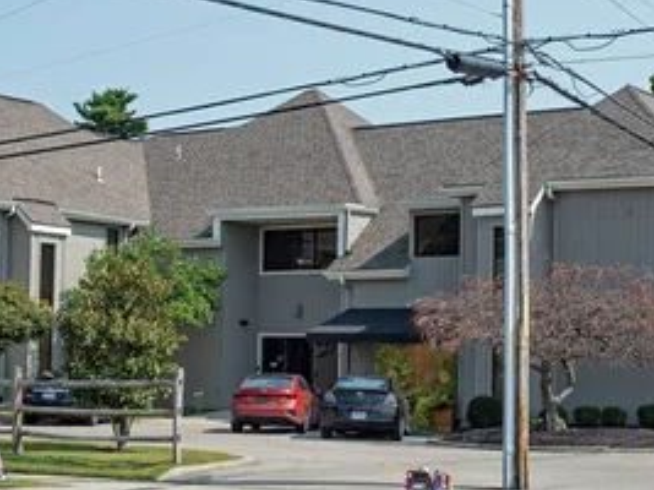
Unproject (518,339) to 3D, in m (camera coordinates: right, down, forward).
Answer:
(2.64, 1.30, 22.03)

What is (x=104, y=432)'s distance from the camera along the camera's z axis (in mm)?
35937

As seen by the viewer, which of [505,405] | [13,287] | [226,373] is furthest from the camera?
[226,373]

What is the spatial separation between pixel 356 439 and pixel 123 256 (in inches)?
439

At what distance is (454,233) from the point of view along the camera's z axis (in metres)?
40.8

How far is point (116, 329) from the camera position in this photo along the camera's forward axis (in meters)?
27.8

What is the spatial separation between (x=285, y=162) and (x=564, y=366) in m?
13.9

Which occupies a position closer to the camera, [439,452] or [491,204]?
[439,452]

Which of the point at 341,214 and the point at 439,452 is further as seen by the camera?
the point at 341,214

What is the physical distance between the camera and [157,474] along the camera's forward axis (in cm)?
2329

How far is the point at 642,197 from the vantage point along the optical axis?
37.7 meters

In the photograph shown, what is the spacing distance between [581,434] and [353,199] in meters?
11.6

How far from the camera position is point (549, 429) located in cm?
3452

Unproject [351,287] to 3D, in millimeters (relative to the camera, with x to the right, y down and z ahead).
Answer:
(651, 1150, 42387)

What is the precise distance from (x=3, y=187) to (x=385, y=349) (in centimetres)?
1155

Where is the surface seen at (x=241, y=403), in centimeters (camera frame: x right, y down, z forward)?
(-199, 367, 3651)

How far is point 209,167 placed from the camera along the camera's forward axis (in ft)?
157

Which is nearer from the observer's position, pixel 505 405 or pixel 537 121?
pixel 505 405

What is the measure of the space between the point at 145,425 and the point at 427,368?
734cm

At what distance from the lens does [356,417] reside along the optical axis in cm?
3472

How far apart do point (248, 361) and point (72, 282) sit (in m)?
5.72

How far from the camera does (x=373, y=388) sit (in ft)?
115

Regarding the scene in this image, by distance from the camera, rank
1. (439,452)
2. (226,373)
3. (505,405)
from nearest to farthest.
(505,405) < (439,452) < (226,373)
